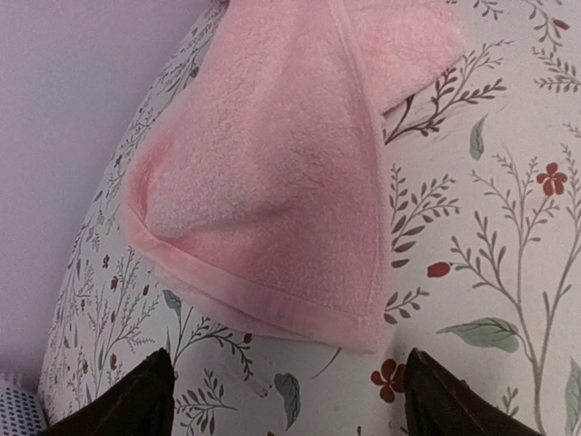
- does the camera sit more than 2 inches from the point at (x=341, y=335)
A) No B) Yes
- B
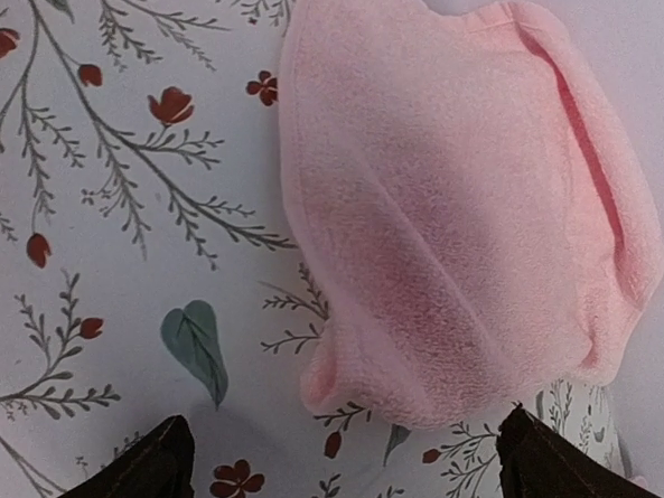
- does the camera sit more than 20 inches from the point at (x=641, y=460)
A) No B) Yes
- A
